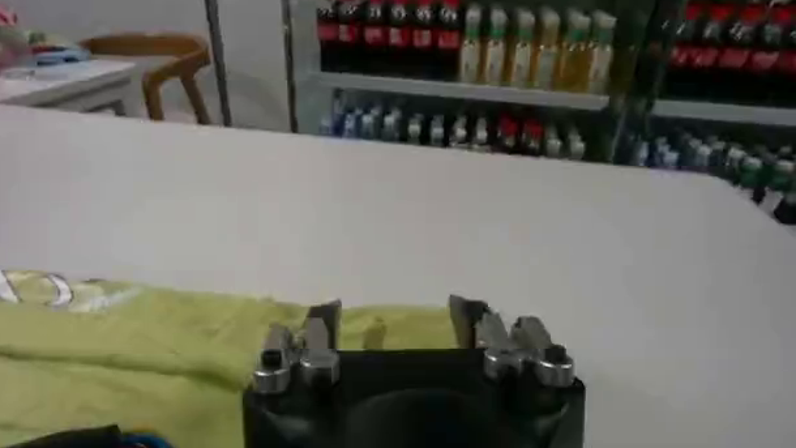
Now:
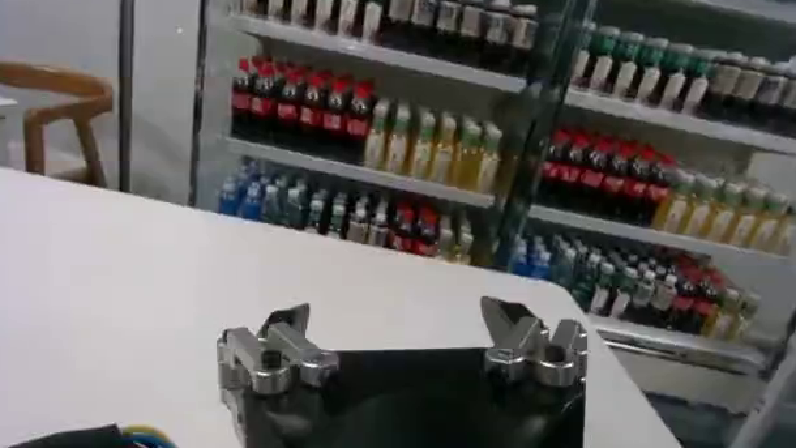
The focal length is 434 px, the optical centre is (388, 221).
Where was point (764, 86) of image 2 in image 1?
out of view
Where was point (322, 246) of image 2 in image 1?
[440, 159]
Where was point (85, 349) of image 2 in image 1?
[250, 265]
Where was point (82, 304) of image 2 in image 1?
[237, 228]
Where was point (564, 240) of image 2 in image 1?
[695, 138]
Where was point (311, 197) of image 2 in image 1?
[407, 123]
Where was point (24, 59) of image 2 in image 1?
[129, 29]
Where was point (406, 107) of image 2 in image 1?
[501, 8]
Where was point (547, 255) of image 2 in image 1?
[674, 156]
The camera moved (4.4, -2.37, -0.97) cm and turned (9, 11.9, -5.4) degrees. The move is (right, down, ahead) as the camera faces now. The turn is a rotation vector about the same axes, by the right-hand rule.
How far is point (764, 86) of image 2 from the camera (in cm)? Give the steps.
Same point in image 1: out of view, so can't triangulate
Estimated depth ≈ 126.8 cm
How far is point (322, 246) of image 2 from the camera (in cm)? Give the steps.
Same point in image 1: (440, 159)
Lens distortion: small
With the camera's turn undone = (440, 159) rotated by (-9, -11.9, 5.4) degrees = (352, 229)
Disparity in x = 352 − 322 = 30 px
Pixels from centre = 352 − 388 = -36 px
Depth = (focal length × move right − pixels from centre × move ahead) ÷ disparity = (434 × 4.4 − (-36) × (-0.97)) ÷ 30 = (1909.6 − 34.92) ÷ 30 = 1874.68 ÷ 30 = 62.5 cm
